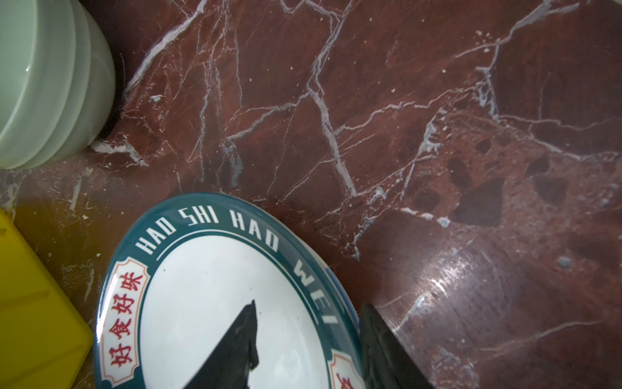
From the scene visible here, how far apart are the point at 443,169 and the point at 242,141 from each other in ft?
0.468

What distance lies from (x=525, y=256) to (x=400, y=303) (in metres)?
0.072

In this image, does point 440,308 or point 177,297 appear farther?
point 177,297

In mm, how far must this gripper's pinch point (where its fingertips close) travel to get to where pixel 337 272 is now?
59

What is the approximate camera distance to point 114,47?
223mm

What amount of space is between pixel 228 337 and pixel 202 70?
0.641ft

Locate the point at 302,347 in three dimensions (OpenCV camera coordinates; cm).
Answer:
(-0.2, 8.2, 12.2)

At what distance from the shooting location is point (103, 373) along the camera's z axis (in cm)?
15.6

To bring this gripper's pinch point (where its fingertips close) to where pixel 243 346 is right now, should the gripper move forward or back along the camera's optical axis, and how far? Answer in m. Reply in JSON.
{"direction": "back", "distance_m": 0.017}

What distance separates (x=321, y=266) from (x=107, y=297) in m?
0.166

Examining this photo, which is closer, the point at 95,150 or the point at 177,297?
the point at 177,297

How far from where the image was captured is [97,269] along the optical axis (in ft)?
0.696

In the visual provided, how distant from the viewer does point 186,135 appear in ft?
0.626

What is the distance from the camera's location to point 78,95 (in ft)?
0.541

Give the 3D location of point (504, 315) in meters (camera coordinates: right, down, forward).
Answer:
(0.111, 0.065, 0.121)

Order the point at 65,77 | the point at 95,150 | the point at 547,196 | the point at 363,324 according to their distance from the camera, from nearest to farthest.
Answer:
the point at 363,324 → the point at 547,196 → the point at 65,77 → the point at 95,150

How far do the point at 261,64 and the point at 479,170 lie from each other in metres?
0.166

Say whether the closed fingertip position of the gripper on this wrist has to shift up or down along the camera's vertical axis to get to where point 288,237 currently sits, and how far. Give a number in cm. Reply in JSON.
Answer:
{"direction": "up", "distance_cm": 2.9}

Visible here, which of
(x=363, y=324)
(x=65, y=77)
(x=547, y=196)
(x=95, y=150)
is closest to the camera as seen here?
(x=363, y=324)

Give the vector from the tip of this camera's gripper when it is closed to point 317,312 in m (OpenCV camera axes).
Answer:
(0.007, 0.007, 0.016)

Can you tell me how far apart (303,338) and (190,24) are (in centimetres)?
25.0

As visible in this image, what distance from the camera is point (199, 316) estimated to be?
0.503 ft

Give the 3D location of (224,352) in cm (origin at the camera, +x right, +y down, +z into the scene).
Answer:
(-2.5, 4.7, 6.7)

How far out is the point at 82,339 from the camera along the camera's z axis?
0.663 feet

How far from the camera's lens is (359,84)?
0.151 metres

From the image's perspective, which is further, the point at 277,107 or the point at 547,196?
the point at 277,107

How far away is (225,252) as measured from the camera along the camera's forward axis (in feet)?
0.460
